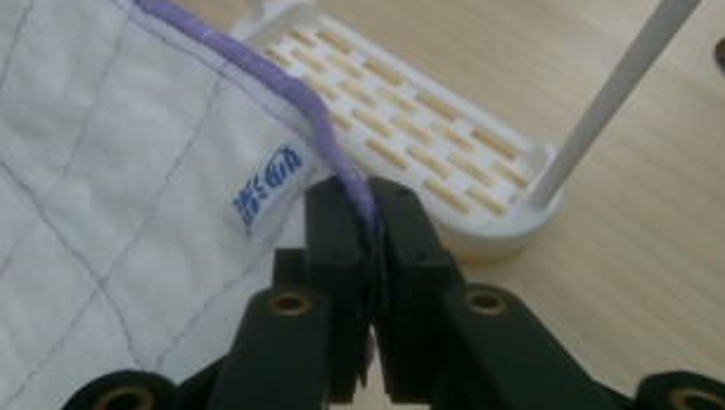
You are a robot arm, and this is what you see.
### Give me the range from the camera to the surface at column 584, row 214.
roughly 23.5 centimetres

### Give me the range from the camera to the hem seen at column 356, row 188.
roughly 10.4 centimetres

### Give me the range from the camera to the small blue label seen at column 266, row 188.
roughly 12.9 centimetres

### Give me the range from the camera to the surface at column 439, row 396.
roughly 7.7 centimetres

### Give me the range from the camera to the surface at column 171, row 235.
roughly 15.4 centimetres

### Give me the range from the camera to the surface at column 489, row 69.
roughly 27.4 centimetres

